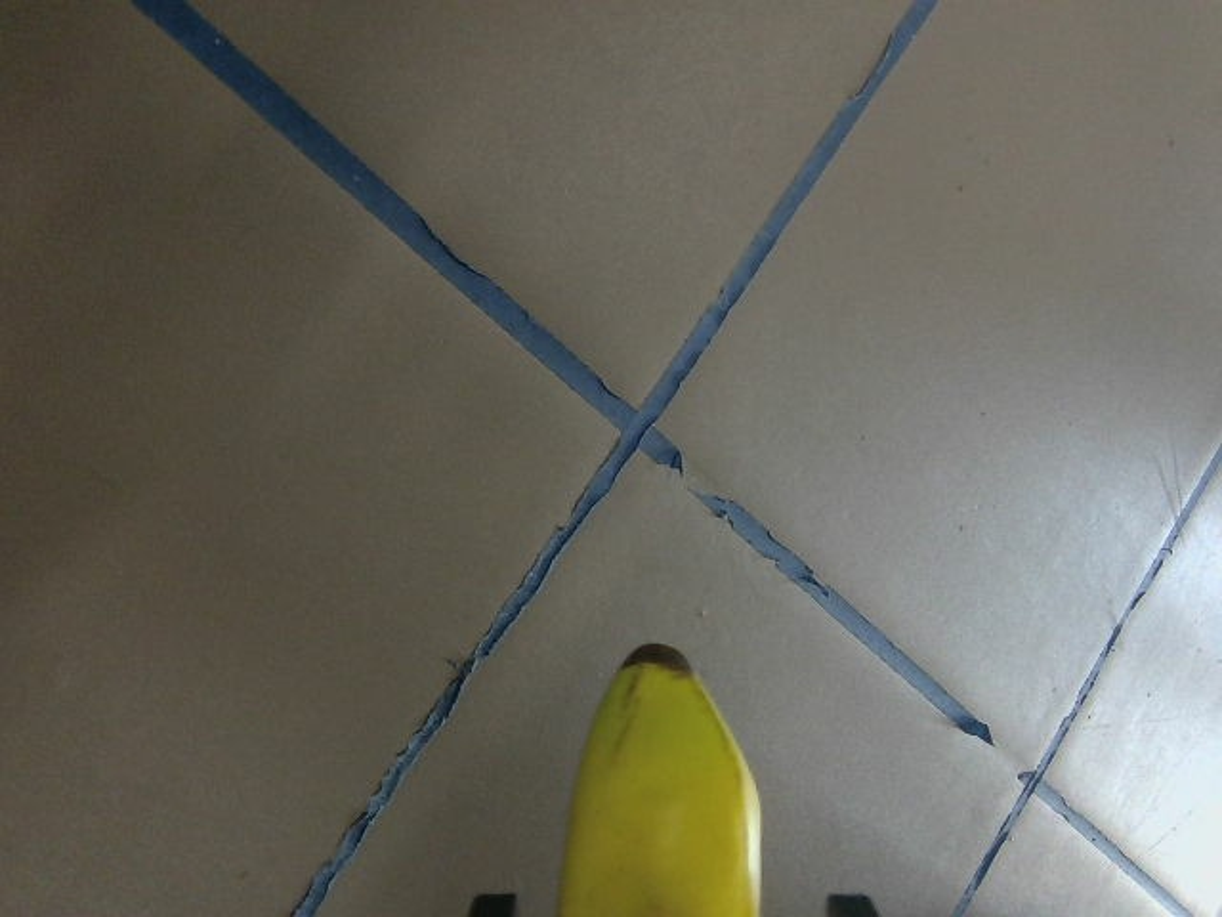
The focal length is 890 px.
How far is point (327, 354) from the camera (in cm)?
27.5
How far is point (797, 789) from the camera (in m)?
0.438
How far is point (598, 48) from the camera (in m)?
0.300
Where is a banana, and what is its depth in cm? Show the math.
Position in the image: (663, 822)
Endpoints: (577, 780), (753, 780)
Apparent size = 753 - 577 = 176 px
Actual size ~ 3.2 cm
Depth = focal length * actual size / apparent size = 890 * 3.2 / 176 = 16.2 cm
